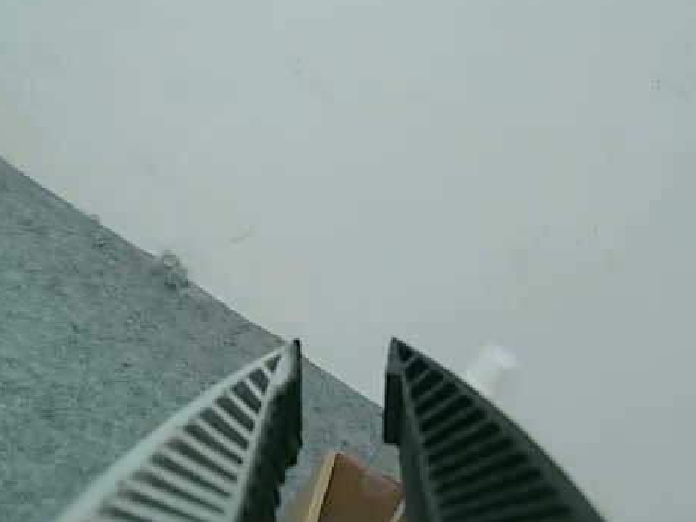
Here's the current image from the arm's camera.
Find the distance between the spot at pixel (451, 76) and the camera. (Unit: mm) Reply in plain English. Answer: The z-distance from the camera to the spot at pixel (451, 76) is 412 millimetres.
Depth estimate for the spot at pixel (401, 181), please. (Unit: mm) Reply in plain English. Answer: In this image, the depth of the spot at pixel (401, 181) is roughly 440 millimetres.
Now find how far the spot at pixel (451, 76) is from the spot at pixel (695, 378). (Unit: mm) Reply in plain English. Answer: The actual distance between the spot at pixel (695, 378) and the spot at pixel (451, 76) is close to 247 millimetres.
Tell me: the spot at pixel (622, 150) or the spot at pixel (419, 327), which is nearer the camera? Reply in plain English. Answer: The spot at pixel (622, 150) and the spot at pixel (419, 327) differ in depth, and the closer of them is the spot at pixel (622, 150).
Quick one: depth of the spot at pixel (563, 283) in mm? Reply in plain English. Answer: Along the camera's viewing axis, the spot at pixel (563, 283) is 439 millimetres out.
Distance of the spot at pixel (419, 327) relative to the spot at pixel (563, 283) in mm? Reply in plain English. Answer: From the spot at pixel (563, 283) to the spot at pixel (419, 327) it is 102 millimetres.
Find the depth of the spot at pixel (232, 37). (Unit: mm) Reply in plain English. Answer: The camera is separated from the spot at pixel (232, 37) by 440 millimetres.
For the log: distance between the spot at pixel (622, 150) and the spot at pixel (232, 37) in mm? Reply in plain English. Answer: Straight-line distance, the spot at pixel (622, 150) to the spot at pixel (232, 37): 251 millimetres.
